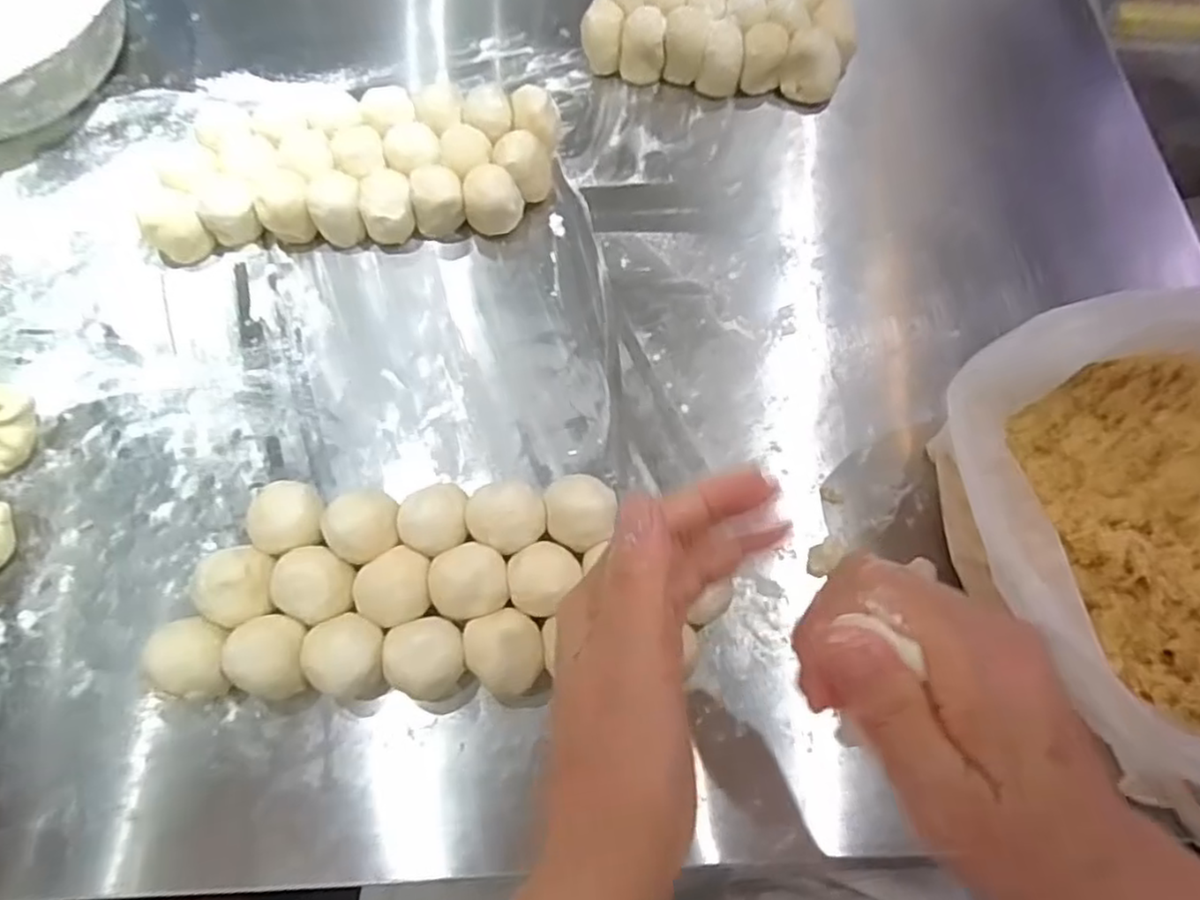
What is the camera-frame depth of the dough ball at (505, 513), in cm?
41.8
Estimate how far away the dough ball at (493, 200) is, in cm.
50.9
